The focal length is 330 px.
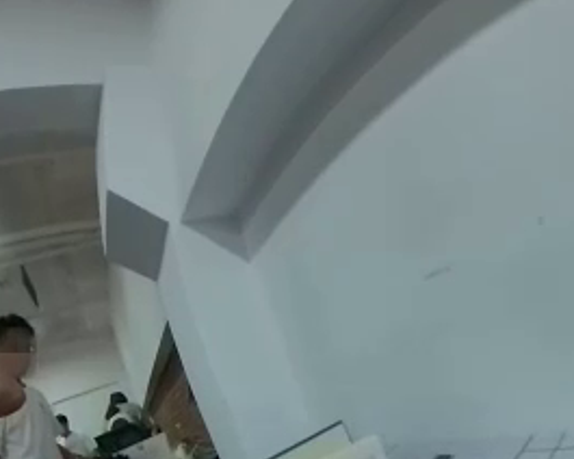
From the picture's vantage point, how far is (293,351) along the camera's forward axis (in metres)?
0.841

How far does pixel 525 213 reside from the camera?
347 mm

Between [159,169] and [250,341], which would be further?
[159,169]

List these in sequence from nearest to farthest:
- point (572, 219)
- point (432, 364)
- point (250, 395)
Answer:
point (572, 219) < point (432, 364) < point (250, 395)

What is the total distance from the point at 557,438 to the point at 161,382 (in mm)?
3145

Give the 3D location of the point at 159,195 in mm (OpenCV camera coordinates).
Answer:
(-361, -104, 1023)

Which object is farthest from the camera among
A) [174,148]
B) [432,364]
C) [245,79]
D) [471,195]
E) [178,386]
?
[178,386]

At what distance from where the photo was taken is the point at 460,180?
432 millimetres

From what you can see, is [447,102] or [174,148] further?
[174,148]

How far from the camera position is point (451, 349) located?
16.90 inches

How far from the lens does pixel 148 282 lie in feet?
6.446

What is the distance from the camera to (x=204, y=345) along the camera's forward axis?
0.849 metres

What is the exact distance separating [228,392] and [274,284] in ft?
0.991

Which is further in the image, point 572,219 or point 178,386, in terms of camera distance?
point 178,386

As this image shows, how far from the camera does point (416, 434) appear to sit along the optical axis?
48.5cm

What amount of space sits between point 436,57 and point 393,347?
48.3 centimetres

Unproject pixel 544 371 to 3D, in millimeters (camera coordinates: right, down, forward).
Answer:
(321, 164, 299)

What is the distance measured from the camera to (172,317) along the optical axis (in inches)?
45.33

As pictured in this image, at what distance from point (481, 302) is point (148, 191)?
36.53 inches

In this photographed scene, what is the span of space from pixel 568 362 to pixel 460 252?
0.715 feet

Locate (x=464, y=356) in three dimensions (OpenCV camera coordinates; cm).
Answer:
(25.5, 17.8, 40.8)

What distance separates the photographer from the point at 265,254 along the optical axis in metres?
0.930

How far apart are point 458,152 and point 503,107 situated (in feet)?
0.287
